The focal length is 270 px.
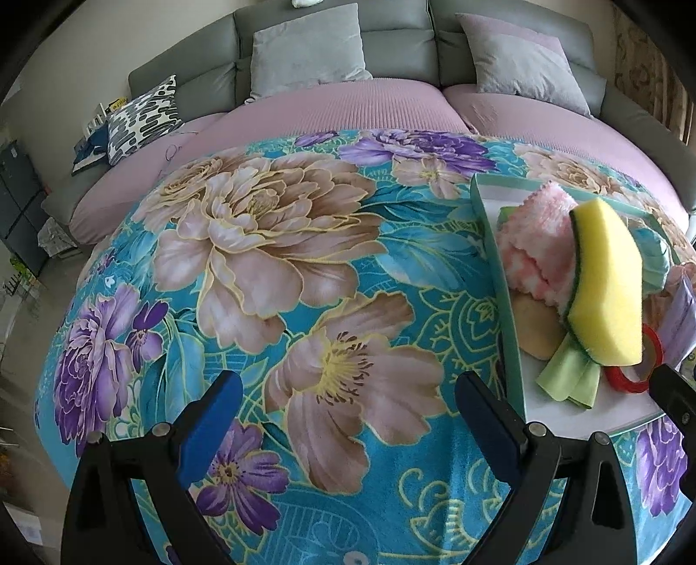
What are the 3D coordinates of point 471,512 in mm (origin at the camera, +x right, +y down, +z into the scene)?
(69, 118, 101)

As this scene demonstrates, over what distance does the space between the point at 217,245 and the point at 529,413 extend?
0.300 metres

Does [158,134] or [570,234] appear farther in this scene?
[158,134]

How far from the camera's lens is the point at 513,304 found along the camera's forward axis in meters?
0.153

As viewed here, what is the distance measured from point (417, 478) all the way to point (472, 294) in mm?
128

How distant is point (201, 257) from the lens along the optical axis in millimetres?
241

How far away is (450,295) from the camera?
18.0 cm

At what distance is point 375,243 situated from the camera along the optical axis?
214 mm

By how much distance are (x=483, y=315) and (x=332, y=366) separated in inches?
4.30

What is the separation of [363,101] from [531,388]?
1.898 ft

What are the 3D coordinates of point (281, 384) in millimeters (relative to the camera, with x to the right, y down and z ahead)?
(-42, 55, 162)

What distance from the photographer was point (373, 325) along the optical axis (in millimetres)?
178

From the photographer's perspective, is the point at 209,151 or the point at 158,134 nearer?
the point at 209,151

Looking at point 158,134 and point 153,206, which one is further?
point 158,134

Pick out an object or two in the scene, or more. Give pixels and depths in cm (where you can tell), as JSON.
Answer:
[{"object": "tray", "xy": [496, 260], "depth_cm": 16.4}, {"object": "patterned pillow", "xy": [143, 112]}, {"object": "floral blanket", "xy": [269, 243], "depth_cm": 23.5}, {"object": "pink fluffy cloth", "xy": [535, 243], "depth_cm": 14.7}]

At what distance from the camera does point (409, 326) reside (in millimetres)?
173

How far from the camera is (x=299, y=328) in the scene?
7.29 inches

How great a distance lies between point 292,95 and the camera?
55.9cm
